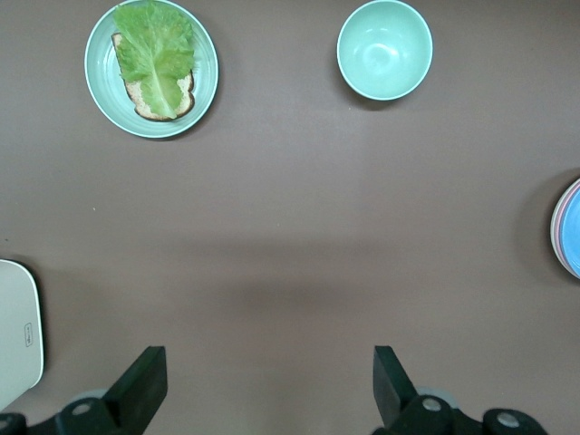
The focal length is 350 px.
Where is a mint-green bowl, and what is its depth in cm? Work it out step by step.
Position in the image: (385, 43)
Endpoints: (337, 50), (431, 50)
Span in the image = 431 - 337 = 94 px
Actual span: about 13.6 cm
Depth = focal length * actual span / span in the image = 350 * 13.6 / 94 = 50.6 cm
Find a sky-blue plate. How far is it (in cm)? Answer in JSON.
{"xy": [101, 65], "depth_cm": 53.2}
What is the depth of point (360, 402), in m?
0.622
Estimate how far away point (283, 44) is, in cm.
53.9
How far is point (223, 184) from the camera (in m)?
0.569
